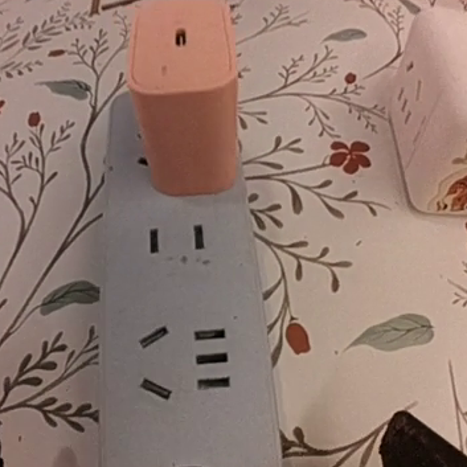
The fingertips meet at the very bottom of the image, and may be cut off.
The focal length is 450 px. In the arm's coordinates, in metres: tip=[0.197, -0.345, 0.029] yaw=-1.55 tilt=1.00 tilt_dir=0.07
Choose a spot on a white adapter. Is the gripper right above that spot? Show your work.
White adapter: pixel (191, 453)
Going straight down, the gripper lands at: (192, 447)
Offset right in the picture ≈ 0.000 m
Offset up in the picture ≈ -0.001 m
Picture right, in the arm's axes = (cos(yaw), sin(yaw)) = (cos(-1.55), sin(-1.55)) = (0.021, -1.000)
Picture up, in the arm's axes = (-sin(yaw), cos(yaw)) = (1.000, 0.021)
Move = offset right * picture right + offset up * picture up = 0.000 * (0.021, -1.000) + (-0.001) * (1.000, 0.021) = (-0.001, 0.000) m
Target = tip + move = (0.197, -0.345) + (-0.001, 0.000) = (0.196, -0.345) m
Distance to move = sqrt((-0.001)^2 + 0.000^2) = 0.001 m
Lined up (within 0.02 m)? 0.001 < 0.02, so yes
